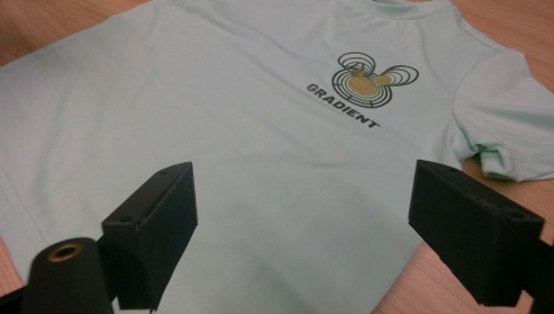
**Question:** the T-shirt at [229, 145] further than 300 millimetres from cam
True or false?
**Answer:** False

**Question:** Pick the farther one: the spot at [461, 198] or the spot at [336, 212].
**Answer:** I think the spot at [336, 212].

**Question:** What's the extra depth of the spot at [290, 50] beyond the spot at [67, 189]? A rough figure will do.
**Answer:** The spot at [290, 50] sits 74 millimetres further back.

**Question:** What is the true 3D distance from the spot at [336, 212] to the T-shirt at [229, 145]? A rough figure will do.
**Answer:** Best guess: 88 millimetres.

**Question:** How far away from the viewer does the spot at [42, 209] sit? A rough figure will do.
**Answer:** About 180 millimetres from the camera.

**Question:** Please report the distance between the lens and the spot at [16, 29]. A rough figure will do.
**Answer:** The depth is 286 millimetres.

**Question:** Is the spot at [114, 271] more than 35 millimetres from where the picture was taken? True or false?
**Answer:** True

